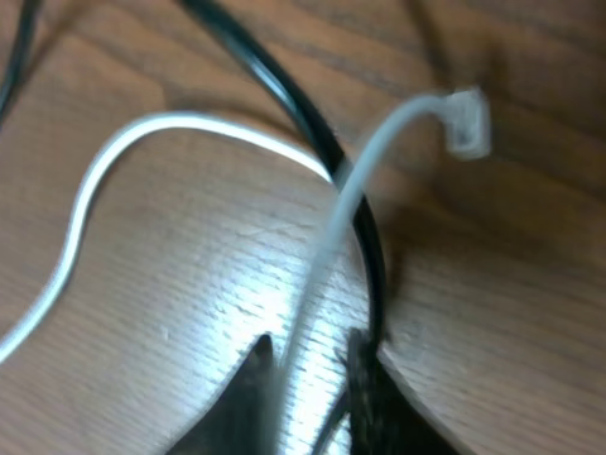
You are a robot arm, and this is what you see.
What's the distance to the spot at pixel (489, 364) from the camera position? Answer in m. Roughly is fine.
about 0.12 m

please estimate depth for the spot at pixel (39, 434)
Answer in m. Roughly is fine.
about 0.17 m

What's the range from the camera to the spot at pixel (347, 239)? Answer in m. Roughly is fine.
about 0.13 m

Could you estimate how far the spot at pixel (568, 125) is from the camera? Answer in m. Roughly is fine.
about 0.11 m

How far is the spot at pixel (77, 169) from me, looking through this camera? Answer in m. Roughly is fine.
about 0.15 m

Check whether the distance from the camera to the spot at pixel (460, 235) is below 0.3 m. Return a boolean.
true

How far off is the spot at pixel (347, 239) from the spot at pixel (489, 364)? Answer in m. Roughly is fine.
about 0.06 m

